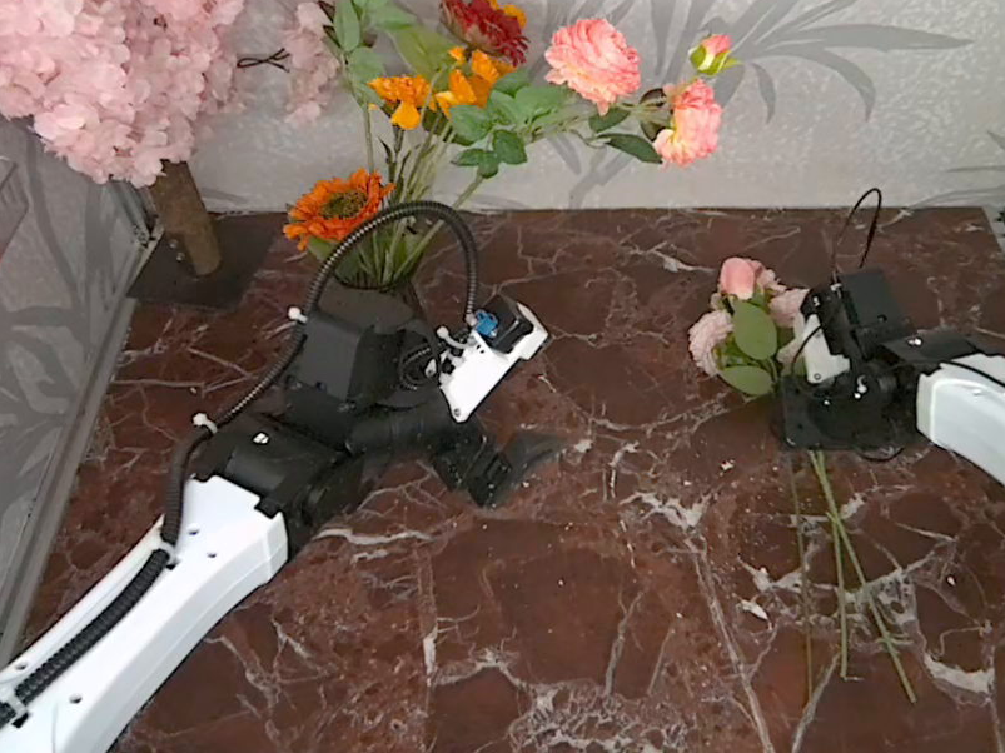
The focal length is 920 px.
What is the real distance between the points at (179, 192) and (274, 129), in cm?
16.3
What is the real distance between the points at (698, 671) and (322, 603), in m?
0.367
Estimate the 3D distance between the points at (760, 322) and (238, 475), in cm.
64.1
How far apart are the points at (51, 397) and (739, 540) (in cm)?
79.5
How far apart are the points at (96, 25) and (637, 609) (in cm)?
70.0
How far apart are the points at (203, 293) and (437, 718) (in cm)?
60.1
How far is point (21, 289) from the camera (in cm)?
101.2
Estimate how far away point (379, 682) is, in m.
0.851
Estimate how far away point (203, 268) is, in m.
1.153
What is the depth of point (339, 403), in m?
0.590
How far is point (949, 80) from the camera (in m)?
1.127
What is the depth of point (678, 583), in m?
0.913
